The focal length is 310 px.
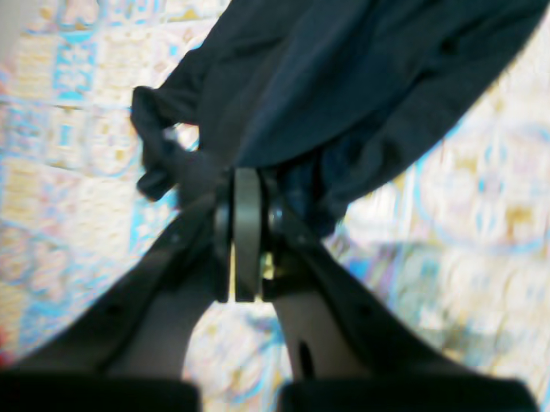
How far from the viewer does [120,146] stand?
1.106ft

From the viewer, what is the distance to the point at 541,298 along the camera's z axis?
7.87 inches

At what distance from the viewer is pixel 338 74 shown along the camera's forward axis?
243 millimetres

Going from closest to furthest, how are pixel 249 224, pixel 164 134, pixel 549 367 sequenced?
pixel 249 224
pixel 549 367
pixel 164 134

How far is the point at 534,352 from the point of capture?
0.199 m

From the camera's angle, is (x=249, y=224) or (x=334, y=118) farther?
(x=334, y=118)

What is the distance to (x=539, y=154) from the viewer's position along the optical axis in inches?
8.14

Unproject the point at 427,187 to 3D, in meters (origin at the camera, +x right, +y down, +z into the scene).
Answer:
(0.105, -0.013, 0.227)

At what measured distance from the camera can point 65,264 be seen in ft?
1.185

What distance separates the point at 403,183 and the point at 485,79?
8.3cm

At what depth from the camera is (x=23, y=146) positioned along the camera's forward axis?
416 mm

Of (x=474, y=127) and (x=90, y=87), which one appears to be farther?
(x=90, y=87)

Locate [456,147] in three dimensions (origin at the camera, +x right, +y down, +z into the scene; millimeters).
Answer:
(122, -40, 223)

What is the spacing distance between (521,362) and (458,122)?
15.6cm

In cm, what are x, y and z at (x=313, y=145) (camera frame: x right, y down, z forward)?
(2.8, -4.7, 24.3)

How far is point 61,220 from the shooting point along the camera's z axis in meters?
0.368

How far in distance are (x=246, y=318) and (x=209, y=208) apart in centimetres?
20.2

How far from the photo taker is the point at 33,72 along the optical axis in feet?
1.384

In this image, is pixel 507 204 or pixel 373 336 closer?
pixel 373 336

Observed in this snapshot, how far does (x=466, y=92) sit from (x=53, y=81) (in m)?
0.475

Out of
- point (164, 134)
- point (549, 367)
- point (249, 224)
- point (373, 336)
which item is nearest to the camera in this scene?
point (373, 336)

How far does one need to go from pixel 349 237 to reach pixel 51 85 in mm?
438

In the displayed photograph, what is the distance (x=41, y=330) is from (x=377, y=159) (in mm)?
447
